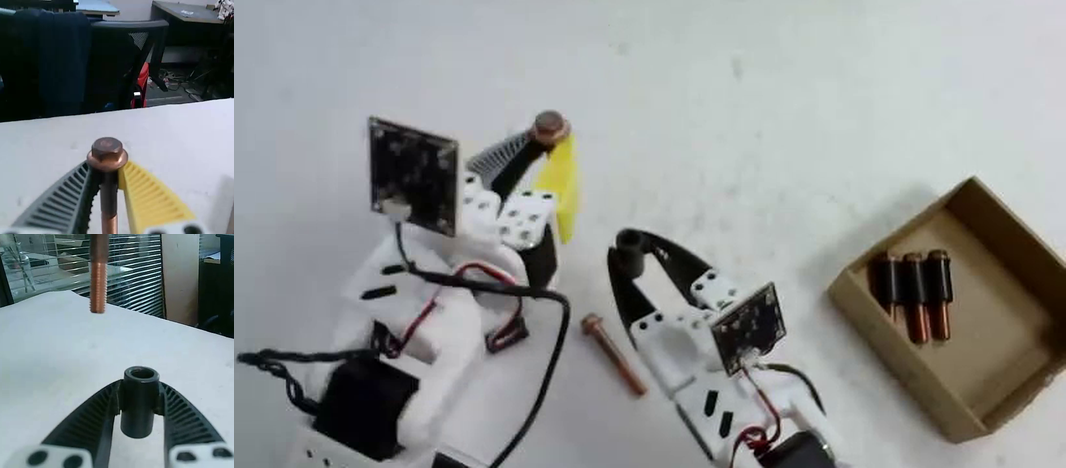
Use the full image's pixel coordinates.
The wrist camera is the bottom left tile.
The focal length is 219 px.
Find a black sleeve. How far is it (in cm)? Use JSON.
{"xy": [140, 402], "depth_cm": 12.1}
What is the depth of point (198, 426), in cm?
9.1
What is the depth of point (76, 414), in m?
0.10
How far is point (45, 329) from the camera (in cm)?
48.0
